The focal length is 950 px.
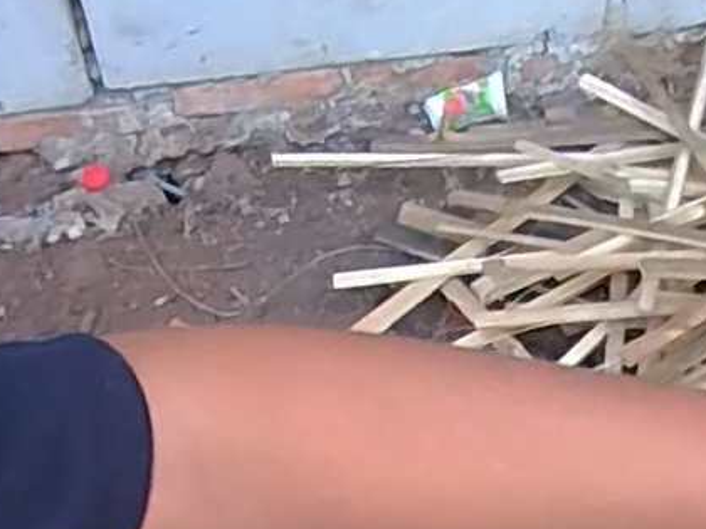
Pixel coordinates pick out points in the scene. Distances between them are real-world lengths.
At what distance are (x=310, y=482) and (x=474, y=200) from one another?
76.3 cm

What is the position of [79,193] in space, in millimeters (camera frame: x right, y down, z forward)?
(-311, -85, 1153)

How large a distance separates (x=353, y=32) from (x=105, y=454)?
0.908 metres

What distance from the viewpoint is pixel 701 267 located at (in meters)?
0.773

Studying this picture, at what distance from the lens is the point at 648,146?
1.039 meters

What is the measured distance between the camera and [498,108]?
1138mm

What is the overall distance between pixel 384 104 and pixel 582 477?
95.5 cm

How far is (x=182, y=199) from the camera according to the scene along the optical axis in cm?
117.3

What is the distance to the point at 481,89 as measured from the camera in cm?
113.9

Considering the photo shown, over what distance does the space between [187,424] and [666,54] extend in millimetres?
1052

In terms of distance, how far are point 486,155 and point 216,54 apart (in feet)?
1.106

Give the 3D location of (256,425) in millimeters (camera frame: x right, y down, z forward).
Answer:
(-27, 47, 288)

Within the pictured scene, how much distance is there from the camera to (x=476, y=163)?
1090mm

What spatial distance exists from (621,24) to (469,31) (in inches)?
7.74

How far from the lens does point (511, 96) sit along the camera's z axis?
3.944 feet

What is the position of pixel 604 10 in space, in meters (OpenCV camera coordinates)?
(0.314, -0.318, 1.140)

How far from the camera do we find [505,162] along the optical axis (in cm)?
106.3

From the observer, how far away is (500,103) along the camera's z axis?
44.53 inches
